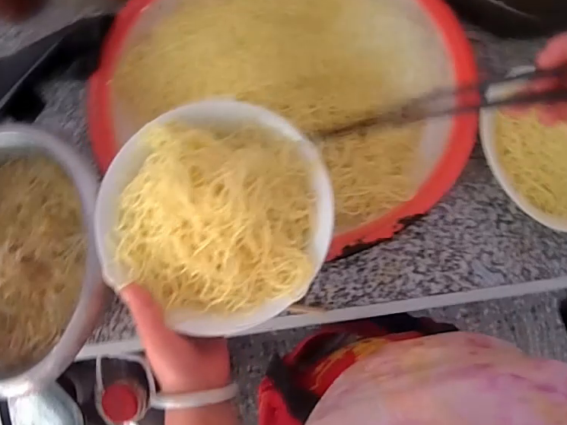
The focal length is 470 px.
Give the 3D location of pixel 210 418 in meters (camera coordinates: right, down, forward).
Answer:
(-0.059, 0.163, 0.345)

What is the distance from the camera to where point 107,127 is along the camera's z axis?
514mm

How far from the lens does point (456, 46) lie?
528 millimetres

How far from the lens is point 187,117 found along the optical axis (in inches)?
15.68

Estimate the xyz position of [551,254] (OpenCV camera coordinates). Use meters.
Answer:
(0.325, 0.036, 0.505)

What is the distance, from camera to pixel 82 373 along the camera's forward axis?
1104mm

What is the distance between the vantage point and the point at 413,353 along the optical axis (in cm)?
35.2

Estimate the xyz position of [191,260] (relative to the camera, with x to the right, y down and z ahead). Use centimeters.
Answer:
(-7.1, 3.6, 35.5)

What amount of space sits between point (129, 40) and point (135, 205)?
0.959ft

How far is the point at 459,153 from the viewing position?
0.488 m

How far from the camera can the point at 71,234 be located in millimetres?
452

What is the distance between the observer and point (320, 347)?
52.8 centimetres

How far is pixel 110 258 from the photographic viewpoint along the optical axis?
0.370 meters
